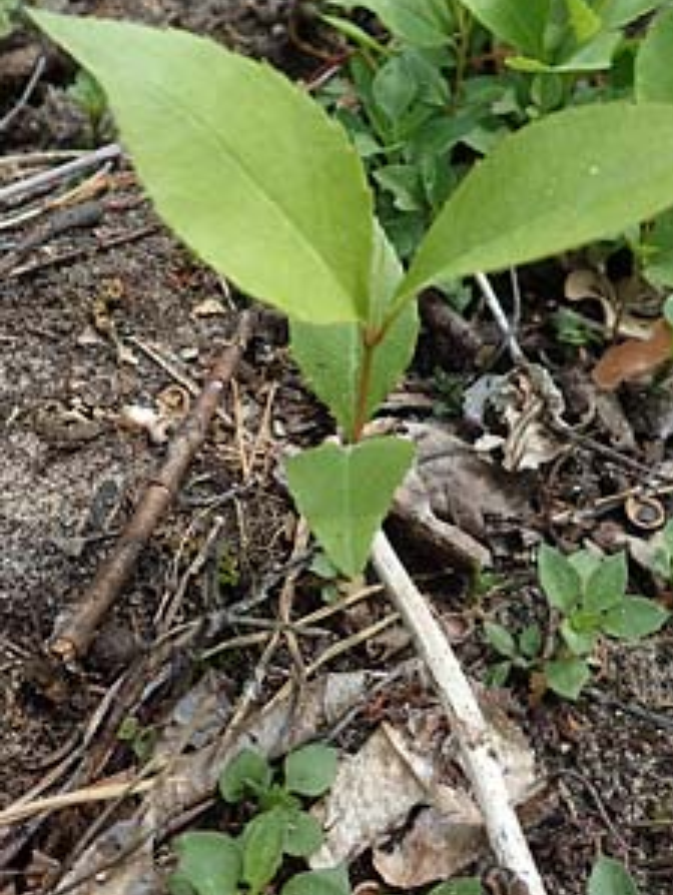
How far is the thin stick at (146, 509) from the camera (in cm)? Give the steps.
Edge pixels: (256, 322), (59, 660)
True size ≈ 6.5 cm
Size in the image = √((256 - 59)² + (660 - 322)²) = 391 px
Focal length ≈ 1940 px
Distance = focal length · true size / size in the image = 1940 · 6.5 / 391 = 32.3 cm
